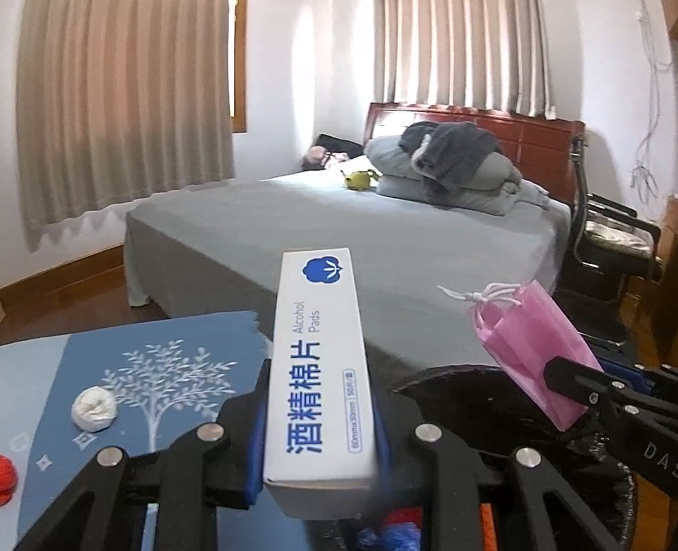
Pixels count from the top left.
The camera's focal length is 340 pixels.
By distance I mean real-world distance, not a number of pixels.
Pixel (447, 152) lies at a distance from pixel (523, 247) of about 22 inches.
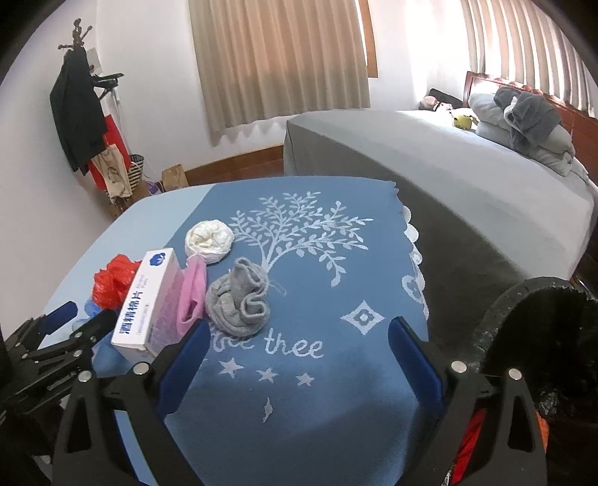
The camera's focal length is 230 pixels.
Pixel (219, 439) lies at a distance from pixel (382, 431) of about 4 inches.
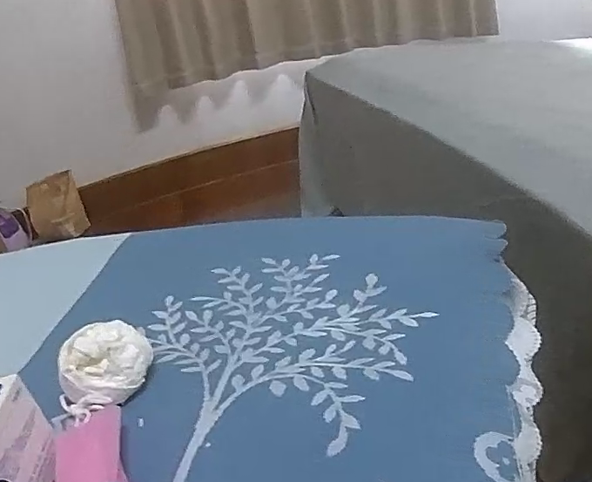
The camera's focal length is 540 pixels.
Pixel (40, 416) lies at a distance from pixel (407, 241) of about 11 inches.
